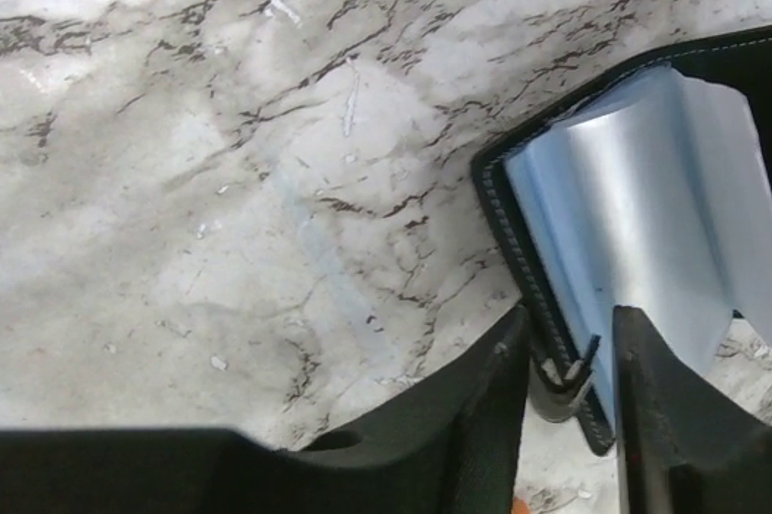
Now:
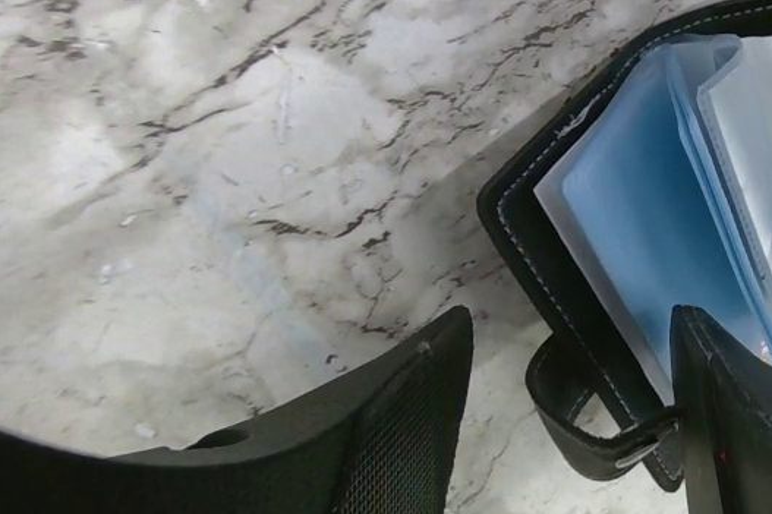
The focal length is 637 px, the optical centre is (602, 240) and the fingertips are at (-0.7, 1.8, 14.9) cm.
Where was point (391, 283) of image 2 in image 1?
[426, 260]
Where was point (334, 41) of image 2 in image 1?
[396, 56]
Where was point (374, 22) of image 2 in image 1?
[429, 42]
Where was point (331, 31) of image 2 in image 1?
[394, 47]
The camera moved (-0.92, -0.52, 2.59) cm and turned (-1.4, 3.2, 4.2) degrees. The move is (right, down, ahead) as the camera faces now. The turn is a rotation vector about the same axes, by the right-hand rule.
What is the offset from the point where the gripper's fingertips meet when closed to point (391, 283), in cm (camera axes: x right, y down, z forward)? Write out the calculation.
Match in image 1: (426, 260)
Lens distortion: small
Corrected for the turn = (426, 260) rotated by (1.4, -3.2, -4.2) degrees = (389, 259)
Disparity in y = 259 - 283 = -24 px
Pixels from centre = 259 - 240 = 19 px
Depth = (focal length * move down - pixels from centre * move ahead) / disparity = (637 * (-0.52) - 19 * 2.59) / (-24) = (-331.24 - 49.21) / (-24) = -380.45 / (-24) = 15.9 cm
Right of the camera = (x - centre x) * depth / focal length = (391 - 602) * 15.9 / 637 = -5.3 cm
Down from the camera = (y - centre y) * depth / focal length = (283 - 240) * 15.9 / 637 = 1.1 cm
Offset = (right, down, depth) - fingertips = (-5.3, 1.1, 15.9) - (-0.7, 1.8, 14.9) = (-4.6, -0.7, 1.0) cm
Between the fingers? maybe
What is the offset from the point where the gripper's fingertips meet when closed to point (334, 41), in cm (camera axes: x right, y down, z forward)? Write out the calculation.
Match in image 1: (396, 56)
Lens distortion: small
Corrected for the turn = (396, 56) rotated by (1.4, -3.2, -4.2) degrees = (340, 52)
Disparity in y = 52 - 41 = 11 px
Pixels from centre = 52 - 240 = -188 px
Depth = (focal length * move down - pixels from centre * move ahead) / disparity = (637 * (-0.52) - (-188) * 2.59) / 11 = (-331.24 - (-486.92)) / 11 = 155.68 / 11 = 14.2 cm
Right of the camera = (x - centre x) * depth / focal length = (334 - 602) * 14.2 / 637 = -6.0 cm
Down from the camera = (y - centre y) * depth / focal length = (41 - 240) * 14.2 / 637 = -4.4 cm
Offset = (right, down, depth) - fingertips = (-6.0, -4.4, 14.2) - (-0.7, 1.8, 14.9) = (-5.3, -6.2, -0.7) cm
Between the fingers? no
